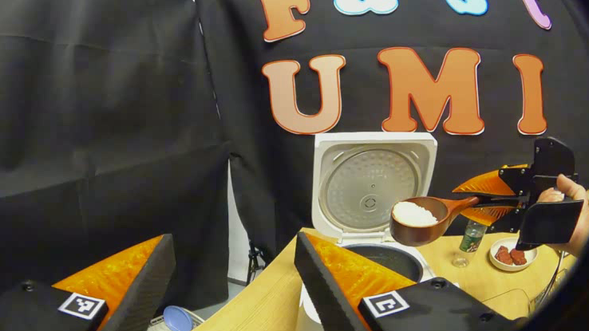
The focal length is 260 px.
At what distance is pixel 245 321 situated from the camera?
49.0 centimetres

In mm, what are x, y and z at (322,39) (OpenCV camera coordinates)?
(134, -527, 855)

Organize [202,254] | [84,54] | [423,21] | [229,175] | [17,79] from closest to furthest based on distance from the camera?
[17,79] < [84,54] < [423,21] < [202,254] < [229,175]

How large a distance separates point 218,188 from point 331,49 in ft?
2.68

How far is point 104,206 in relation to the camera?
0.51 metres

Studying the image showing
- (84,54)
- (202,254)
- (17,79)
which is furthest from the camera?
(202,254)

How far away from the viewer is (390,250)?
498 millimetres

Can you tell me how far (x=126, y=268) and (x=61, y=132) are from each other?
0.55 metres

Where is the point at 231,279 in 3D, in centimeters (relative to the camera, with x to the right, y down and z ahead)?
(-34.7, 84.2, 145.6)

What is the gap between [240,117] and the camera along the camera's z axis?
111.6 cm

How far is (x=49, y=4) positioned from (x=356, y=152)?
2.823 feet

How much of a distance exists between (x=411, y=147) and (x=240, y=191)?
0.92m

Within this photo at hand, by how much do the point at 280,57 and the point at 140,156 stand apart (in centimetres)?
69.7

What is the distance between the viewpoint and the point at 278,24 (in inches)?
35.90

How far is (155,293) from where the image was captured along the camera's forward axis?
0.10m

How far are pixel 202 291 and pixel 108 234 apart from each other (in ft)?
2.86

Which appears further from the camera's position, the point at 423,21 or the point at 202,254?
the point at 202,254

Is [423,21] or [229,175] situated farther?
[229,175]

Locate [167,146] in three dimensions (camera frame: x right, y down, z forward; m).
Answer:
(-0.422, -0.067, 0.771)

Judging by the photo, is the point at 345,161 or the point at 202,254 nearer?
the point at 345,161

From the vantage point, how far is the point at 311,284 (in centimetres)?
12.2

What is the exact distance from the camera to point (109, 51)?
52.6 cm

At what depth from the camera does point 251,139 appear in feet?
3.77
